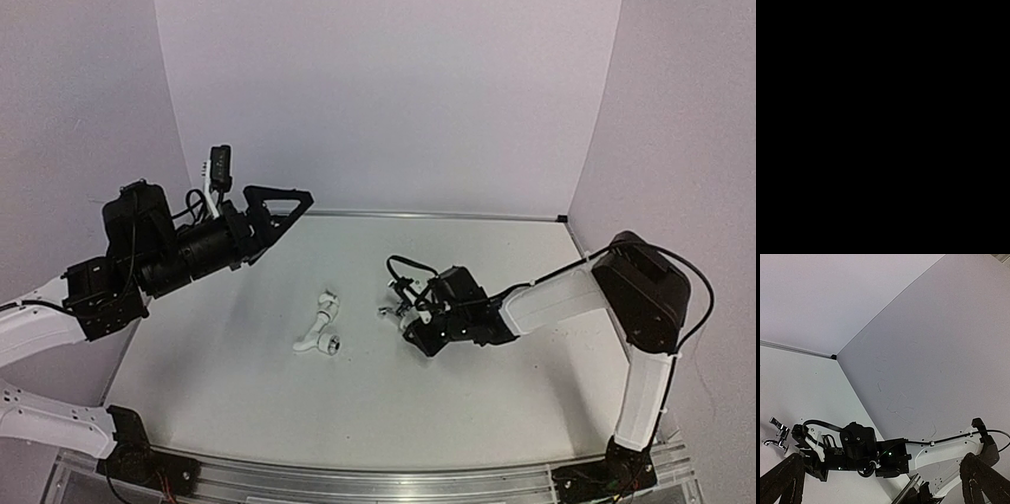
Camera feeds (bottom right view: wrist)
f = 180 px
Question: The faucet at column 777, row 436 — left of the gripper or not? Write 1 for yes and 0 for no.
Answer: 1

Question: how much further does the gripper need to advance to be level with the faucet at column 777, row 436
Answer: Approximately 9 inches

